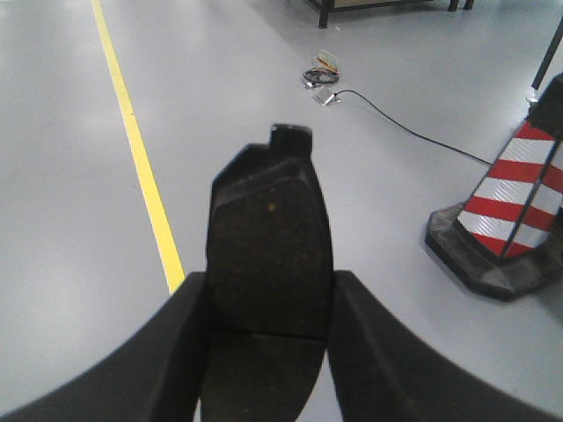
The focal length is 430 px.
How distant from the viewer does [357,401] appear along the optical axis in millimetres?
93

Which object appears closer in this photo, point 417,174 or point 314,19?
point 417,174

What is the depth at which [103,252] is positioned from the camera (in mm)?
1452

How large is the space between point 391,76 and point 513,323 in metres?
1.577

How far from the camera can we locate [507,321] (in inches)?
50.74

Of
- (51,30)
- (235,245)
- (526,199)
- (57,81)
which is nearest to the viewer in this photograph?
(235,245)

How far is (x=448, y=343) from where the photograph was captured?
1229 millimetres

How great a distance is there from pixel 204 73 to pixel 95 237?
127.5 cm

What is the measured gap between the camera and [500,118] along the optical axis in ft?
7.082

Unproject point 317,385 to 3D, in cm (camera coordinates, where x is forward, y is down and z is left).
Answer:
(111.7, 49.4, -12.1)

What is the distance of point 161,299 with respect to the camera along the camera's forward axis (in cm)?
130.8

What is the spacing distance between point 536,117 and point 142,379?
1320 mm

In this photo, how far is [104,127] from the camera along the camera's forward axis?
2.010 metres

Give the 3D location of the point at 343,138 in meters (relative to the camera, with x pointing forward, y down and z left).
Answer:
(1.994, -0.252, -0.339)

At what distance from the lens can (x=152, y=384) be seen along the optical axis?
74 mm

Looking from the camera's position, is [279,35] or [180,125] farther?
[279,35]

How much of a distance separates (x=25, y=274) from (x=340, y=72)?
74.25 inches

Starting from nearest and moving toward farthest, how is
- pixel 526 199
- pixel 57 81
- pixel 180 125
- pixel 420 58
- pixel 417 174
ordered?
pixel 526 199 < pixel 417 174 < pixel 180 125 < pixel 57 81 < pixel 420 58

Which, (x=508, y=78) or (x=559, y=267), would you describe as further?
(x=508, y=78)

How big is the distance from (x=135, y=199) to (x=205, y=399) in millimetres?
1600

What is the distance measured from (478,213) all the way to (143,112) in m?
1.541

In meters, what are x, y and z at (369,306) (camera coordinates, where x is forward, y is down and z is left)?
(0.102, 0.027, -0.023)

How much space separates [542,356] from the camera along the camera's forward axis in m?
1.205
